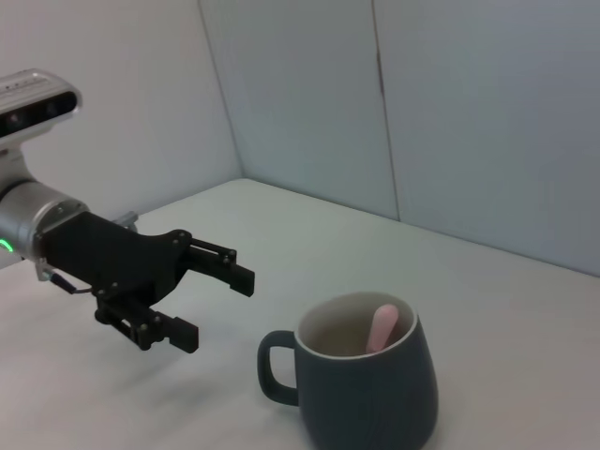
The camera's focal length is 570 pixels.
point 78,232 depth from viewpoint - 439 millimetres
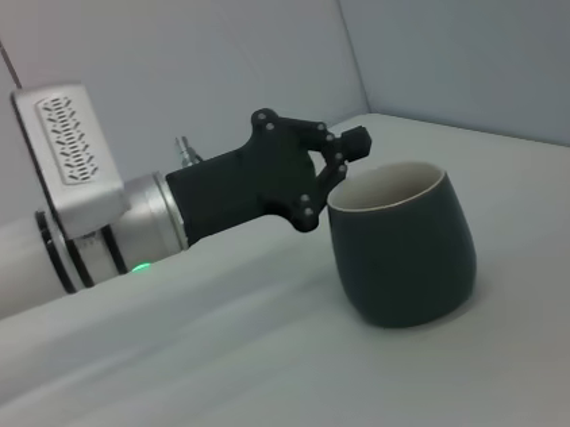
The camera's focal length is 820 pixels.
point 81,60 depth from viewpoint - 875 millimetres
